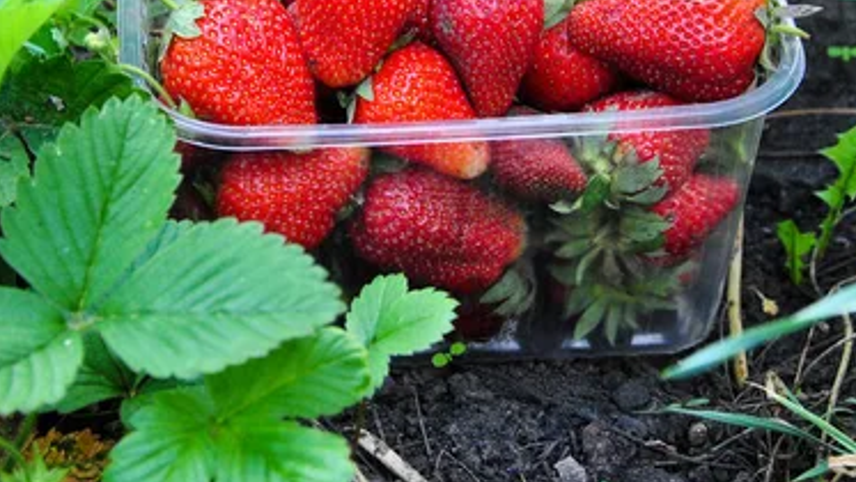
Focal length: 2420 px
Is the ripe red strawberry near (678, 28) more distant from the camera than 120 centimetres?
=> No
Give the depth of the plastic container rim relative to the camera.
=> 63.5 centimetres
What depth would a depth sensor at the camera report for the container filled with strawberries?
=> 65.6 centimetres
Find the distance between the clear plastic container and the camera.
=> 63.8 centimetres
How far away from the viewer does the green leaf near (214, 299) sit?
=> 56.2 centimetres
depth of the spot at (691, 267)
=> 67.3 centimetres
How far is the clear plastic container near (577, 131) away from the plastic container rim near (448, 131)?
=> 3.4 centimetres
